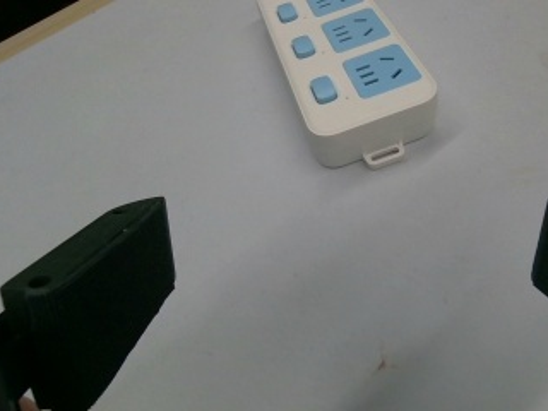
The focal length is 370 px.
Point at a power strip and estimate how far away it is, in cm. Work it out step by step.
Location: (362, 81)
Edge pixels: (293, 93), (410, 50)
Apparent size = √((410 - 293)² + (93 - 50)²) = 125 px
Physical size ≈ 6.9 cm
Distance from the camera = focal length × physical size / apparent size = 370 × 6.9 / 125 = 20.4 cm
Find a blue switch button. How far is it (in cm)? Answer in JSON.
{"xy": [321, 84], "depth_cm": 20.0}
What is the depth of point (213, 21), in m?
0.31
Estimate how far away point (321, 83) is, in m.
0.20
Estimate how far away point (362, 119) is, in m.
0.18
